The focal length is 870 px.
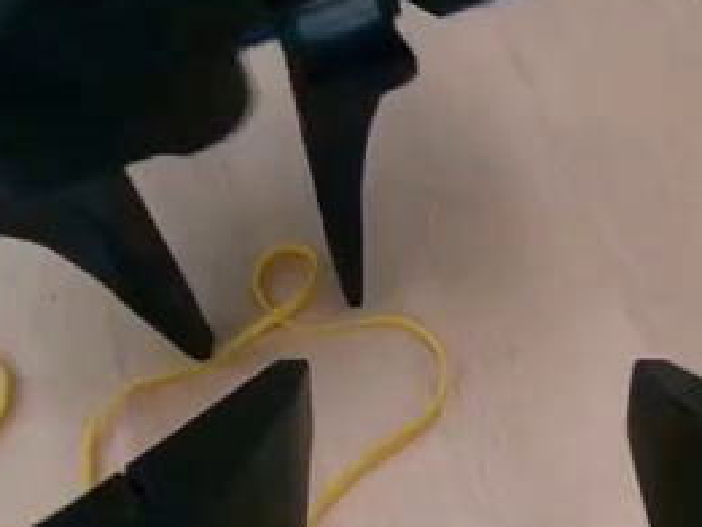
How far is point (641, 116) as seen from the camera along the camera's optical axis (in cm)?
26.5

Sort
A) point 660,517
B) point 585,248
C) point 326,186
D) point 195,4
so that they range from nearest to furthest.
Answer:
point 660,517
point 195,4
point 326,186
point 585,248

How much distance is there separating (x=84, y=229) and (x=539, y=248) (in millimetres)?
125

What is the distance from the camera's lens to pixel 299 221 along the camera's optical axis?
26.9 centimetres

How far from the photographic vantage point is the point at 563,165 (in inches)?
10.32

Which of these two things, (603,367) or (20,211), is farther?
(603,367)

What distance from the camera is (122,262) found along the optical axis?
225 millimetres

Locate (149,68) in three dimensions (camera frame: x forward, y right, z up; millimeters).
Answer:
(153, -35, 34)

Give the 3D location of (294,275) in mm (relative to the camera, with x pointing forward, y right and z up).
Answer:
(262, -16, -3)

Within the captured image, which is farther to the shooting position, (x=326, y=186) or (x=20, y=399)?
(x=20, y=399)

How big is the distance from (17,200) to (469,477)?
5.12 inches

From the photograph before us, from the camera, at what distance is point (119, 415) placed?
0.826 feet

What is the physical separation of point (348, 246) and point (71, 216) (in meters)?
0.071

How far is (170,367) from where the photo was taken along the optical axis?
255 millimetres

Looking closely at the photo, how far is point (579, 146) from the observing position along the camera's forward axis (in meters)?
0.264

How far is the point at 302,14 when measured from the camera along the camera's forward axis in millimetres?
197

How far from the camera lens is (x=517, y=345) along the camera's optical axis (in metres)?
0.241

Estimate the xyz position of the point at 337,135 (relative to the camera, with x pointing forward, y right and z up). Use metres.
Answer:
(0.216, -0.003, 0.032)

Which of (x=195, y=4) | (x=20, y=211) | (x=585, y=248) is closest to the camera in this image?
(x=195, y=4)

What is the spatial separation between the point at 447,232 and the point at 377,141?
40 mm

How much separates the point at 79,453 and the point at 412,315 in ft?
0.330

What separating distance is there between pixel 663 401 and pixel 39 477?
200 mm

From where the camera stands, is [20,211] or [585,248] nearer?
[20,211]
